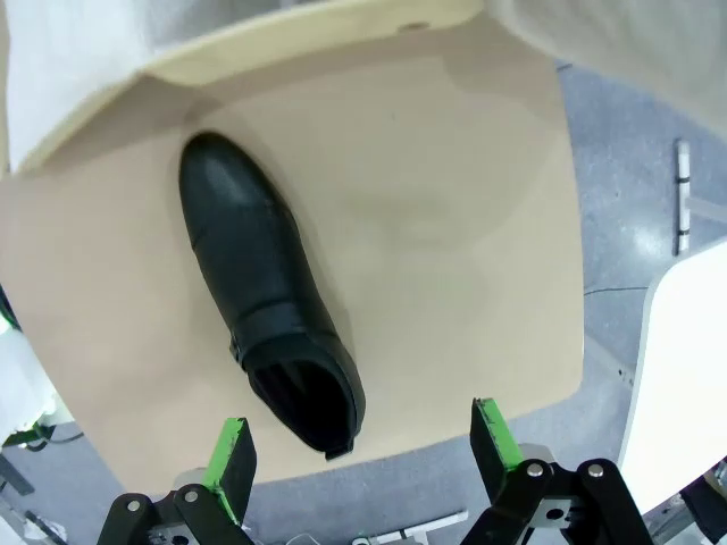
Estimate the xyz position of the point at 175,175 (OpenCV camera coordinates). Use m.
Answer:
(-0.155, -0.092, 0.311)

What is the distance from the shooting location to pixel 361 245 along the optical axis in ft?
1.140

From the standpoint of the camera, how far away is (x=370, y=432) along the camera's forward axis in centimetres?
42.2

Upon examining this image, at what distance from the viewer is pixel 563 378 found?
0.424 metres

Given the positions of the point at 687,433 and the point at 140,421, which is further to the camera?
the point at 687,433

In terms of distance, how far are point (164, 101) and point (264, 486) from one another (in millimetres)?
1720

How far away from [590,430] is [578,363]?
1.615 meters

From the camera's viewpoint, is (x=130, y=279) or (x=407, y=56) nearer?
(x=407, y=56)

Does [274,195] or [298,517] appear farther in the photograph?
[298,517]

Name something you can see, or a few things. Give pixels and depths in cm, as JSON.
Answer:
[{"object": "shoe", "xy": [268, 300], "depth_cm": 27.3}]

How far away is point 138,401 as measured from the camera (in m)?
0.390

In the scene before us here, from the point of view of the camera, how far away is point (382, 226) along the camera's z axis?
34.3cm

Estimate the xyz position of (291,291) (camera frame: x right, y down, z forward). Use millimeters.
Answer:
(-48, 3, 280)

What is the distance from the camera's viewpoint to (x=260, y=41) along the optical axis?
20.5 centimetres

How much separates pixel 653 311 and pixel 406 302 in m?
0.312

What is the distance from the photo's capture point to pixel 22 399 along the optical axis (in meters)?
0.422

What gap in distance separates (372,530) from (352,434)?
74.28 inches

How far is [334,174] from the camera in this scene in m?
0.324
